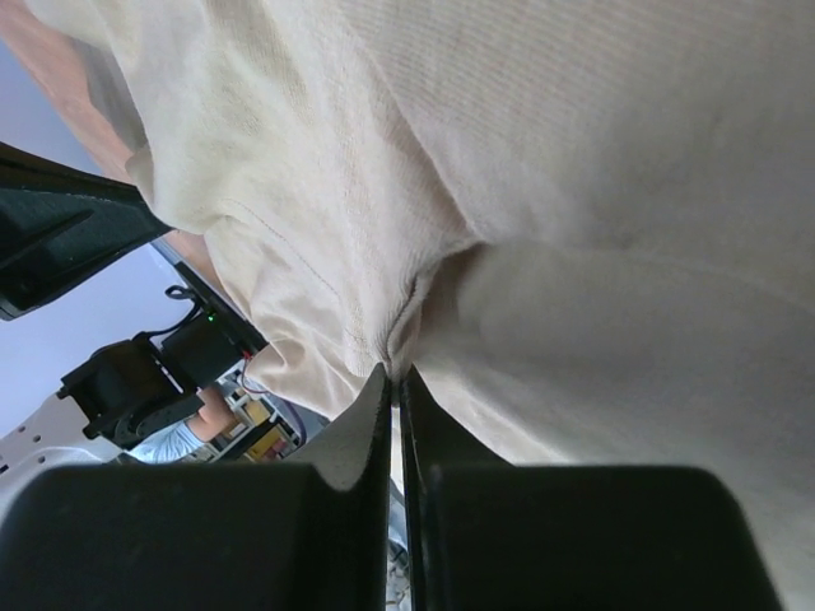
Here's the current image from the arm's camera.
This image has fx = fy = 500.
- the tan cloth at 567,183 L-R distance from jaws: 3 centimetres right.
